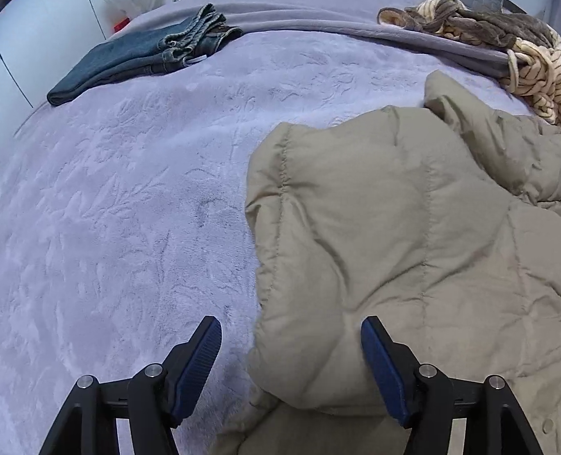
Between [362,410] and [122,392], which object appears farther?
[362,410]

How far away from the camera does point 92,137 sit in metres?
0.216

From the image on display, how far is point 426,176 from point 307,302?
10.8 centimetres

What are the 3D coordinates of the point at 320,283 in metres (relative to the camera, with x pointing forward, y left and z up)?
(0.116, -0.019, -0.026)

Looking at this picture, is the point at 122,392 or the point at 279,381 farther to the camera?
the point at 279,381

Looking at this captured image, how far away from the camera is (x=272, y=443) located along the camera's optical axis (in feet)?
0.313

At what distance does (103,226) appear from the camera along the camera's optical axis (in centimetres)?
16.8

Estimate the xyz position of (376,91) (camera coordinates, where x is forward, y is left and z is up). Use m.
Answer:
(0.243, -0.105, 0.157)

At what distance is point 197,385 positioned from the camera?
0.244ft

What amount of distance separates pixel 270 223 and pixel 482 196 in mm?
148

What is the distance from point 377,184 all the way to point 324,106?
0.133 meters

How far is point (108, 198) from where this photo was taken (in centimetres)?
17.8

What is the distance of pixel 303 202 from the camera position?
0.134m

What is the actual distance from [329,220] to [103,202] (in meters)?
0.184

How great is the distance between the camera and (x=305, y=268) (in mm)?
119

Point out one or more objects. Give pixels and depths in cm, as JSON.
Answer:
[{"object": "tan puffer jacket", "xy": [411, 229], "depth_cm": 12.5}, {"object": "bed", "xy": [103, 220], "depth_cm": 17.0}]

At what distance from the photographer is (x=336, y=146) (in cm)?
14.3

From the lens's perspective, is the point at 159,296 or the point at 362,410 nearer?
the point at 362,410
